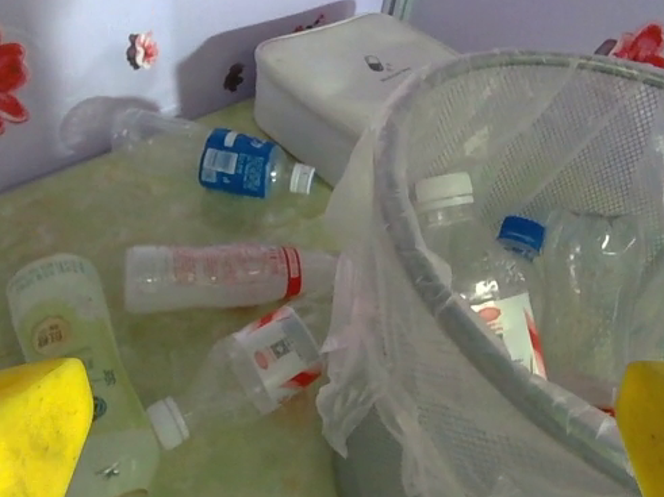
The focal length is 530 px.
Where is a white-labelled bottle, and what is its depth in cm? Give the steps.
Location: (167, 278)
Opposite edges: (230, 245), (230, 307)
Size in the image = 307 - 245 = 62 px
Physical size: about 5.2 cm
Depth = focal length * physical size / size in the image = 530 * 5.2 / 62 = 44.5 cm
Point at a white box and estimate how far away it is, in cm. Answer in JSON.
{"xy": [326, 79], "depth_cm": 60.8}
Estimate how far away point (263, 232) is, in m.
0.543
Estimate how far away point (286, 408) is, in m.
0.414
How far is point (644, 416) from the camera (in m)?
0.086
